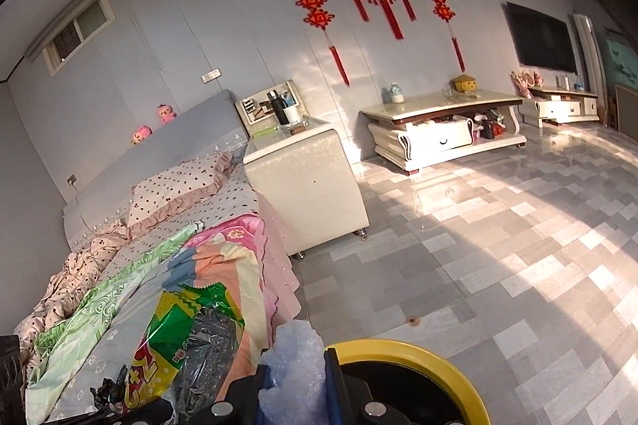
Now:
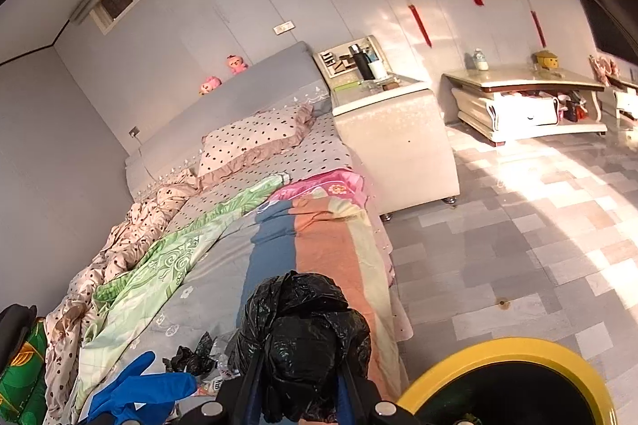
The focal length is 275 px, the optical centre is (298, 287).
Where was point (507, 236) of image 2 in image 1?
[417, 258]
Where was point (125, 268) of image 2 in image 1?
[63, 316]
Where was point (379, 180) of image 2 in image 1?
[289, 221]
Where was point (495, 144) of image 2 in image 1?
[409, 173]
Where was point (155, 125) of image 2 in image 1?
[90, 173]
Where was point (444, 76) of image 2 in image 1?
[360, 113]
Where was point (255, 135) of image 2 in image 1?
[178, 185]
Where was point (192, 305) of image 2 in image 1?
[116, 345]
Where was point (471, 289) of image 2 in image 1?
[380, 312]
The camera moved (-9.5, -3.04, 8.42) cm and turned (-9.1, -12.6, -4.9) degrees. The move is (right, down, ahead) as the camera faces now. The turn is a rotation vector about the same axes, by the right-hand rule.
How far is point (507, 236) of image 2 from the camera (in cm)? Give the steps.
Match in image 1: (417, 258)
Lens distortion: too large to triangulate
Depth by eye: about 88.8 cm
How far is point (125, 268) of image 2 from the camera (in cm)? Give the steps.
Match in image 1: (63, 316)
Lens distortion: too large to triangulate
Depth by eye: about 124.6 cm
